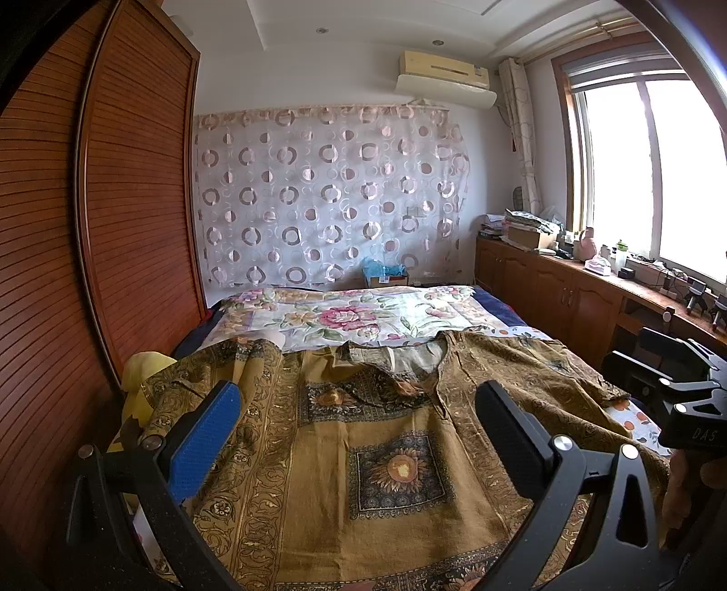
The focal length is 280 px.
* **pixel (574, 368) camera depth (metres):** 0.38
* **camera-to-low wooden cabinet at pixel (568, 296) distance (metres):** 1.30
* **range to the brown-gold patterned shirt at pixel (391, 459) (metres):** 0.26
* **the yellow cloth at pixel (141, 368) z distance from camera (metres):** 0.43
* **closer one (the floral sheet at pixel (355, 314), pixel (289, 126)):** floral sheet at pixel (355, 314)
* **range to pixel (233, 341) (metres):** 0.39
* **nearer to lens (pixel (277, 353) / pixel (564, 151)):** pixel (277, 353)
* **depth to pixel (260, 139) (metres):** 1.70
